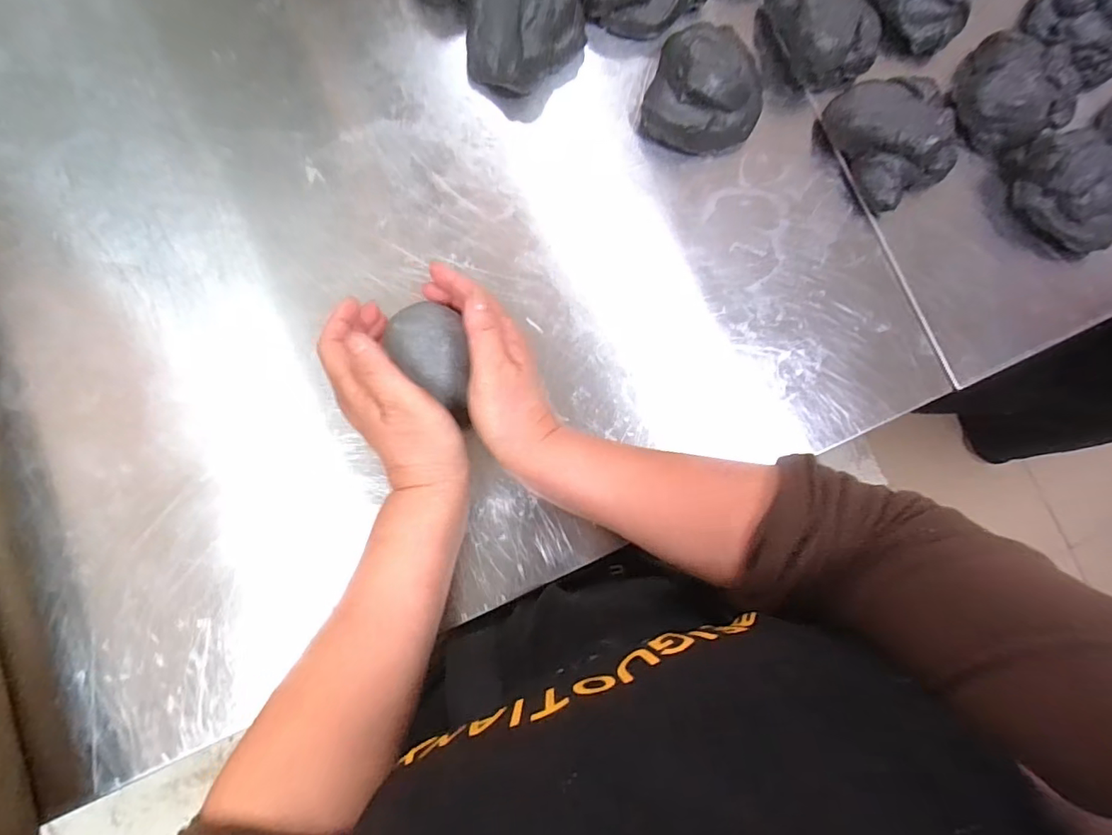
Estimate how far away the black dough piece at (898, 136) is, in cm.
43.7
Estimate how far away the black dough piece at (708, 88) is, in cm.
42.4
